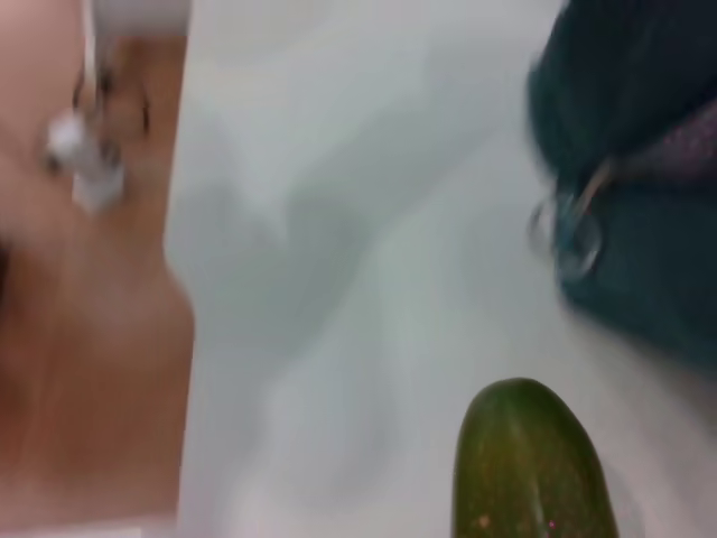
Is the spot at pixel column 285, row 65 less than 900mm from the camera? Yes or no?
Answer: Yes.
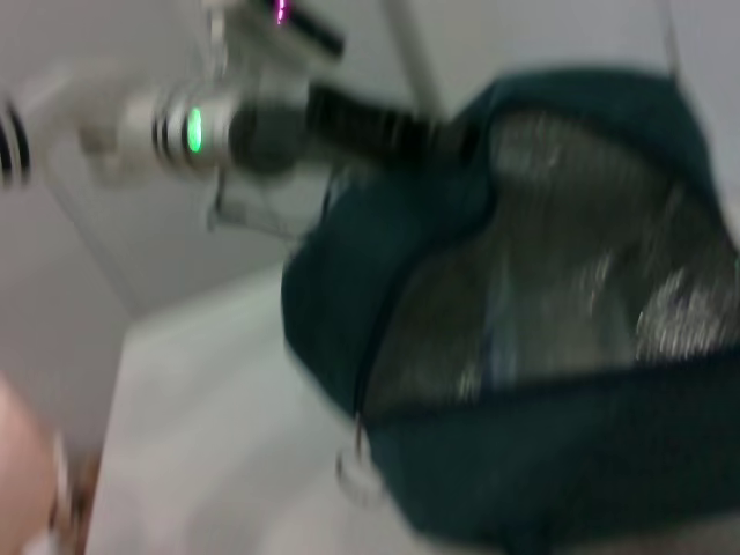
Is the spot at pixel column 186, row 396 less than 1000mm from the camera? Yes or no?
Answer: Yes.
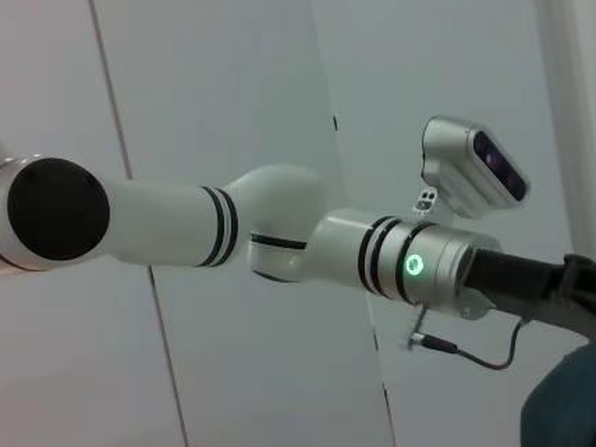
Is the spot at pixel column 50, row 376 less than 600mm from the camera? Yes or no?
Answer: No.
